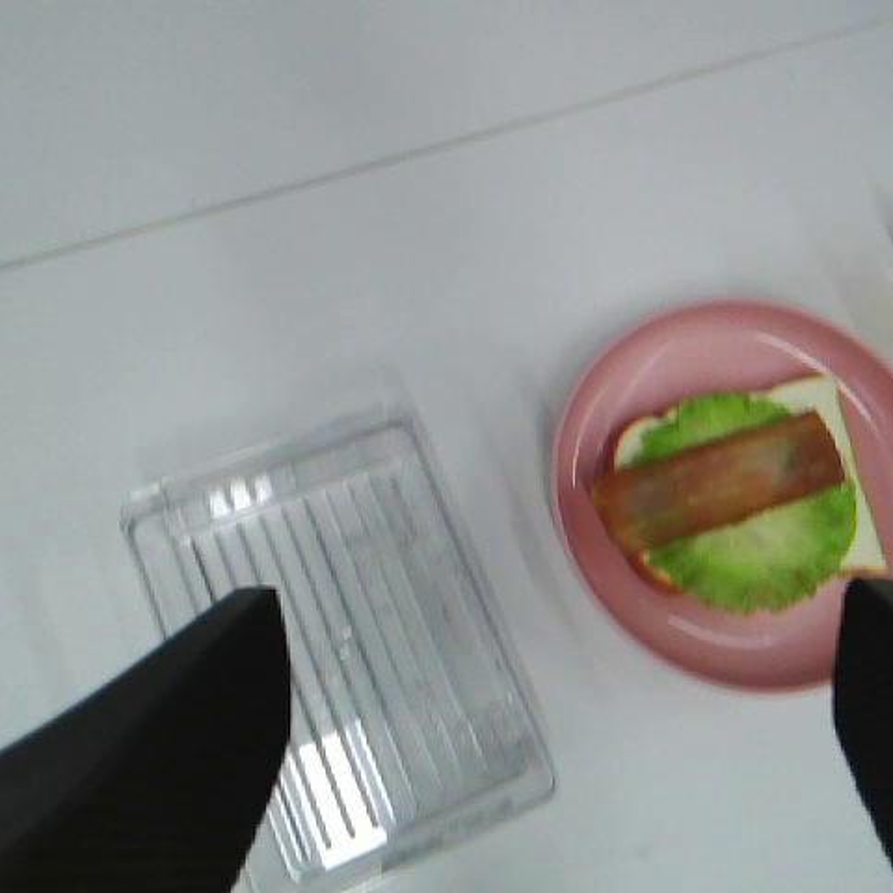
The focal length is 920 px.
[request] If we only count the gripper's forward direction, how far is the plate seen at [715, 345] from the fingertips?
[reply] ~38.0 centimeters
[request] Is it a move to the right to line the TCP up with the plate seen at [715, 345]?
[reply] yes
